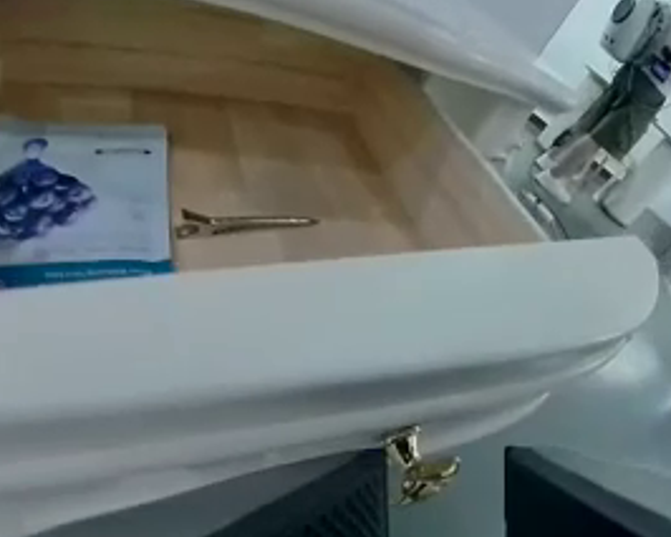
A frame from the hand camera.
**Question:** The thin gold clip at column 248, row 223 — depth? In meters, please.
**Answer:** Approx. 0.230 m.

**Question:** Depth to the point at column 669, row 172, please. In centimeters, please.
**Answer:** Approx. 200.9 cm.

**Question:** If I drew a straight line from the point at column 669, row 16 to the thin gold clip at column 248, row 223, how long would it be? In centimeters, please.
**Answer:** Approx. 225.6 cm.

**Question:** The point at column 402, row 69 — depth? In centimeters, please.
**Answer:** Approx. 28.9 cm.

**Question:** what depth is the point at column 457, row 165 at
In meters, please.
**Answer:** Approx. 0.239 m.

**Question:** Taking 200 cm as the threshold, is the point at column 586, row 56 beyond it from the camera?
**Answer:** Yep.

